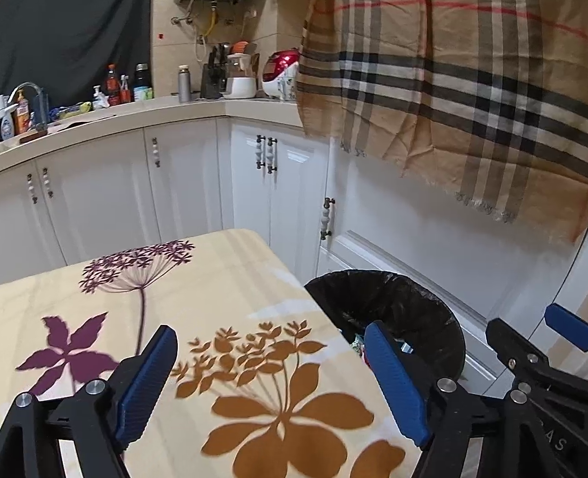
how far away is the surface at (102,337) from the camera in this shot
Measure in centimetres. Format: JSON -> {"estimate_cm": 23}
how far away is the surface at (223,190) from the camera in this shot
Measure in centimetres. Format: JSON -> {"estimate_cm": 120}
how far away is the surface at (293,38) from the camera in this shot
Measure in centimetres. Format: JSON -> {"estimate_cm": 120}
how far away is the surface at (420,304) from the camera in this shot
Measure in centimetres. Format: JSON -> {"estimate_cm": 44}
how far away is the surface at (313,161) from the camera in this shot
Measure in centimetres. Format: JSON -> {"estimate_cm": 73}
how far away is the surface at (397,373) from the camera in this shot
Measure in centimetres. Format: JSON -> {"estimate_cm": 8}
